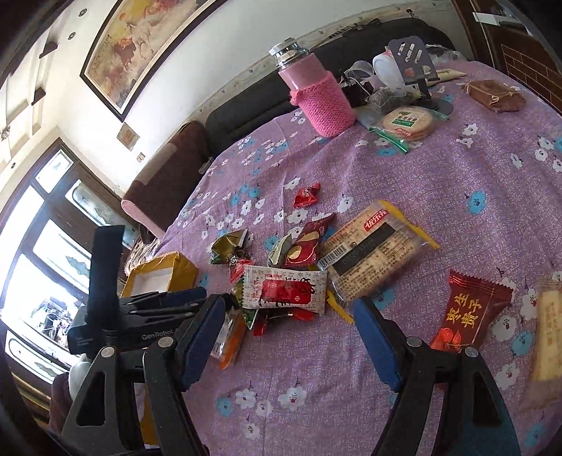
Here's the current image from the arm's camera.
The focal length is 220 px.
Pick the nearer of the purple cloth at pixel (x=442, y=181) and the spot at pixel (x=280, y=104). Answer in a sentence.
That's the purple cloth at pixel (x=442, y=181).

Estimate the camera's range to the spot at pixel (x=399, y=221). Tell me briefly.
Roughly 16.6 cm from the viewpoint.

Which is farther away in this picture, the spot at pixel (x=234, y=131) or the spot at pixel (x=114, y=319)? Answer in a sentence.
The spot at pixel (x=234, y=131) is further.

